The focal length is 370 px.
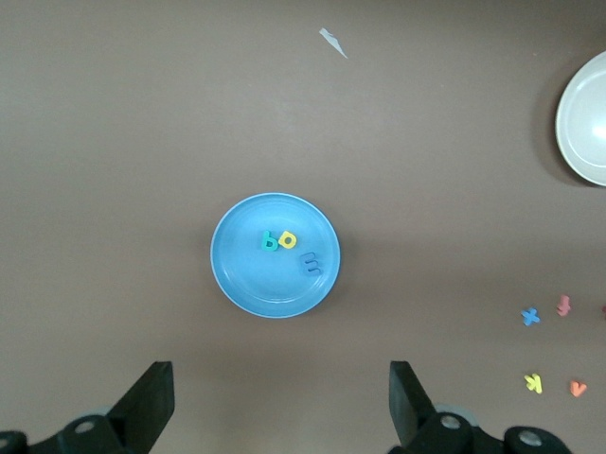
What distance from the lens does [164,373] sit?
14.0 cm

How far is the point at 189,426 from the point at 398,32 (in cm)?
72.2

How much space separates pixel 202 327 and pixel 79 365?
0.225m

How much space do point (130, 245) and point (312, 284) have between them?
0.298 metres

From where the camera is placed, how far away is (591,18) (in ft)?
1.717

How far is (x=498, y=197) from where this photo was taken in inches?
22.29

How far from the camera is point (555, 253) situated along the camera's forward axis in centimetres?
58.1

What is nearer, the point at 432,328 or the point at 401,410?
the point at 401,410

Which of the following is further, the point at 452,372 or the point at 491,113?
the point at 452,372

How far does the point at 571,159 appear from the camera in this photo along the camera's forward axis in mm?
541

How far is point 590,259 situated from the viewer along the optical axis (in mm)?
583

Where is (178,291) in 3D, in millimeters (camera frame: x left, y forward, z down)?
(207, 595, 99)

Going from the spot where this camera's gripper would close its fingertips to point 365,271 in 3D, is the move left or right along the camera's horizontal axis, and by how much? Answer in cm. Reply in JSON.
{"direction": "right", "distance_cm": 10.5}

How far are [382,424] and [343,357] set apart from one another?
14.3 centimetres

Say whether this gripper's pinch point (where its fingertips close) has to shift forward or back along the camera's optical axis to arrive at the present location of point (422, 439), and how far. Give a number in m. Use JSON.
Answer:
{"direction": "back", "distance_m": 0.067}

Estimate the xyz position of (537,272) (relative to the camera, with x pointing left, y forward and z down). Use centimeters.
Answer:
(-37.3, 58.7, 6.7)

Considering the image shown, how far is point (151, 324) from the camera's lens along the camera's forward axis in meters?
0.605

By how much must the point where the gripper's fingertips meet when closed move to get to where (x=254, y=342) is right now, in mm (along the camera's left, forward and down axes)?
(75, 445, 124)

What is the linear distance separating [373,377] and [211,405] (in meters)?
0.282

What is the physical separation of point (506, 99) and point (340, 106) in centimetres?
24.7

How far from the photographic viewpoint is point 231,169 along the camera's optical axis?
56.2cm

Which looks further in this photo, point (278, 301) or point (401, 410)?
point (278, 301)

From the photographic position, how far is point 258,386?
2.043 ft

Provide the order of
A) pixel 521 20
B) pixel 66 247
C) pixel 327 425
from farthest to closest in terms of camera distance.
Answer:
1. pixel 327 425
2. pixel 66 247
3. pixel 521 20

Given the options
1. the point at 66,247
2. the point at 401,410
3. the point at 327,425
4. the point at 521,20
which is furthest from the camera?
the point at 327,425

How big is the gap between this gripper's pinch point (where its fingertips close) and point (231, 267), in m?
0.424

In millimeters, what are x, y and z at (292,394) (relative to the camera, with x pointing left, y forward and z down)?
(24, 625, 280)
